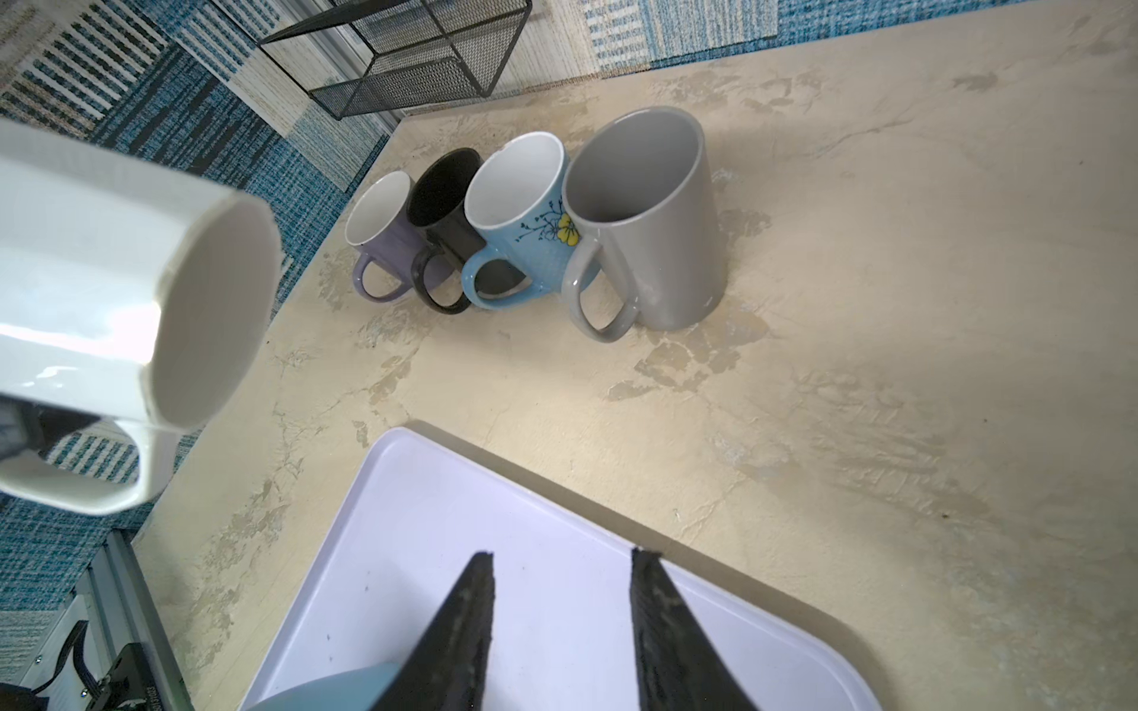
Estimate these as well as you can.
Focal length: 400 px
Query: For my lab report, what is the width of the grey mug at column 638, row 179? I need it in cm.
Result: 7.5 cm
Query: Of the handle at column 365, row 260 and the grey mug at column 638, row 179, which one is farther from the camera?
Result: The handle
